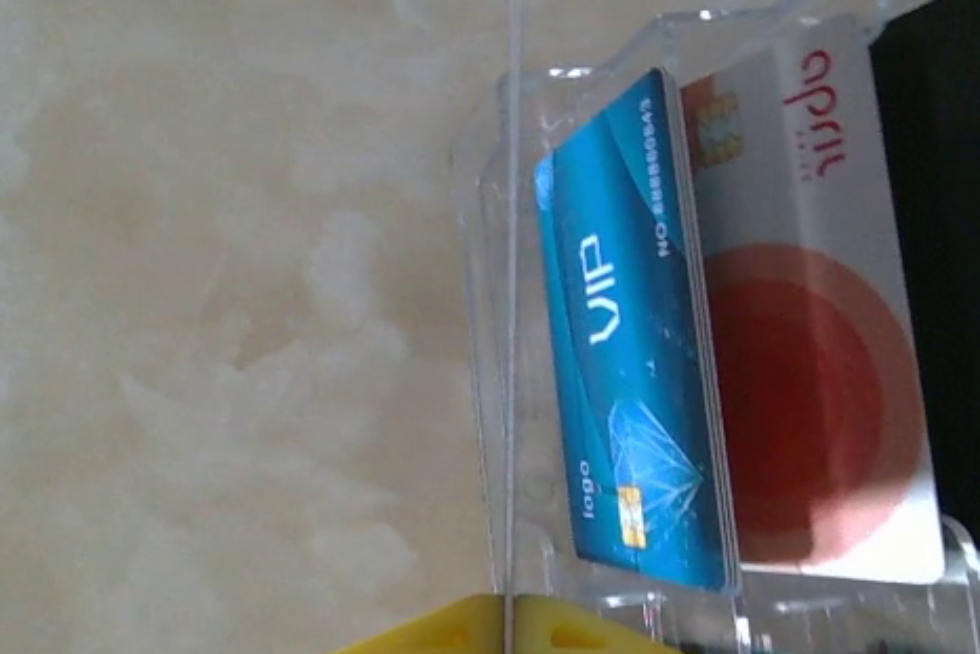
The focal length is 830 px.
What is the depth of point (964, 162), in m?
0.115
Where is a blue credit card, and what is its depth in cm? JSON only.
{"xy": [648, 488], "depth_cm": 14.4}
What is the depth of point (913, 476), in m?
0.115
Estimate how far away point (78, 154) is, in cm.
17.1
